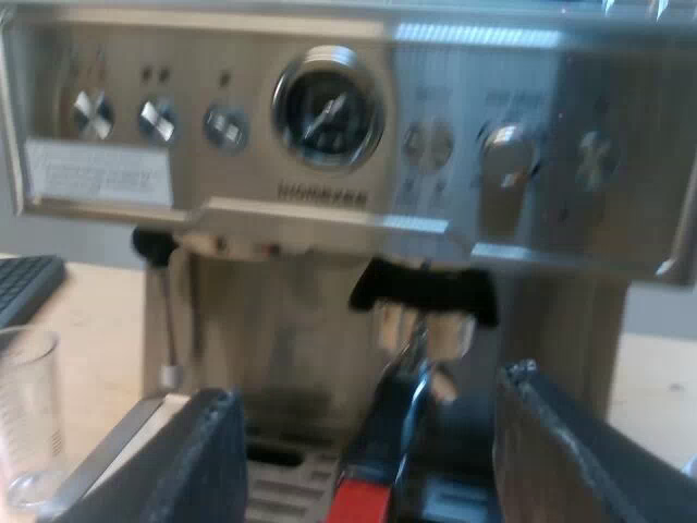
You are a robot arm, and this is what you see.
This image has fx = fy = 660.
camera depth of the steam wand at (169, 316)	44 cm
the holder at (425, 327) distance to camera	35 cm
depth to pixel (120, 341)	66 cm
